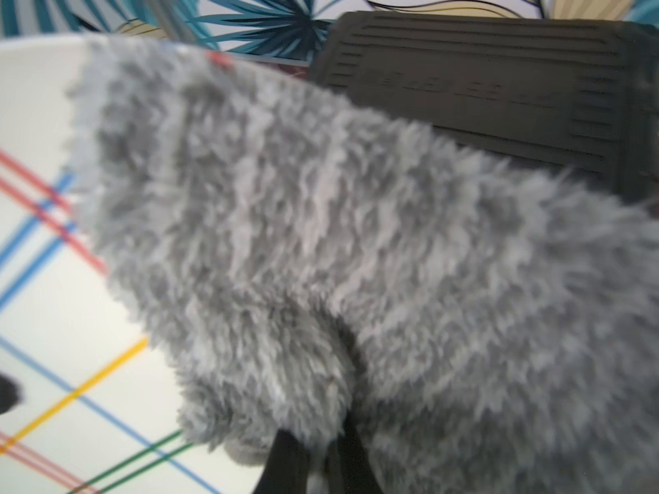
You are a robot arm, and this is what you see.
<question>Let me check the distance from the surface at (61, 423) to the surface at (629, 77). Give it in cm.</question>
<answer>49.1</answer>
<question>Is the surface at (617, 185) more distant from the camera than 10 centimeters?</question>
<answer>yes</answer>
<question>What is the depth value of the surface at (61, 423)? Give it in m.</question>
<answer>0.117</answer>
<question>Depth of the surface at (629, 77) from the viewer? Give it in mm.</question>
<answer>280</answer>
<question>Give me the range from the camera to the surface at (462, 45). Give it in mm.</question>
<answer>333</answer>
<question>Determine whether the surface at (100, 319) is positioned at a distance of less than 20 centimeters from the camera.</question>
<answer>yes</answer>
